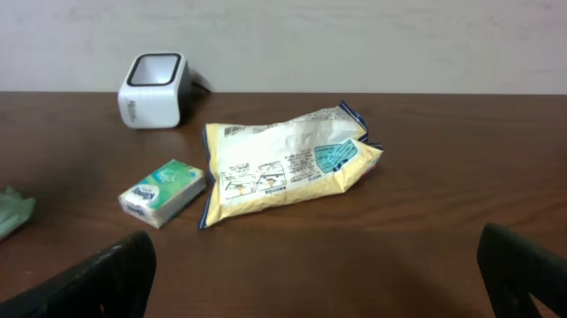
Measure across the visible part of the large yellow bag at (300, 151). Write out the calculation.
Real size: about 18.0 cm
Edge pixels: (209, 175), (367, 134)
Apparent size = sqrt((367 - 209)^2 + (175 - 134)^2) = 163 px
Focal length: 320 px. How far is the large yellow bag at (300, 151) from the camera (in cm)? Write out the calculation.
Distance = focal length * real size / apparent size = 320 * 18.0 / 163 = 35.3 cm
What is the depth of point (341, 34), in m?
0.547
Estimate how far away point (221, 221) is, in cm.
32.3
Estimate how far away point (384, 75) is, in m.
0.585
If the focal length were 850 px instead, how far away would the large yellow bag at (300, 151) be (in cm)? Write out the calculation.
Distance = focal length * real size / apparent size = 850 * 18.0 / 163 = 93.9 cm
